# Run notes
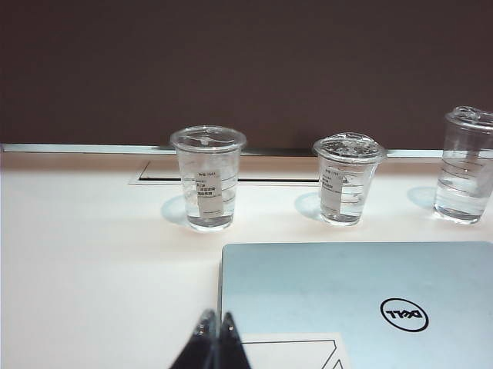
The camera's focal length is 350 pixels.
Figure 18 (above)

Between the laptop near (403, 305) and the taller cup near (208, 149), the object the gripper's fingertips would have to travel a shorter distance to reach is the laptop.
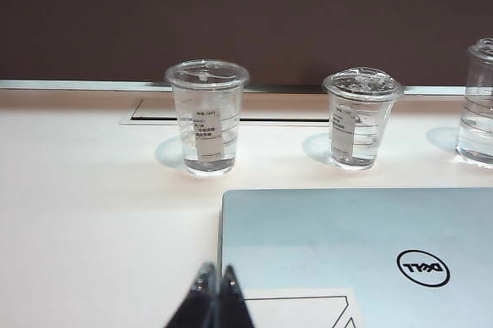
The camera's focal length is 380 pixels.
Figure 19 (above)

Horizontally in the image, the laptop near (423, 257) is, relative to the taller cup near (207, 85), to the right.
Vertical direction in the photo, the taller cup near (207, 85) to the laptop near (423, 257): down.
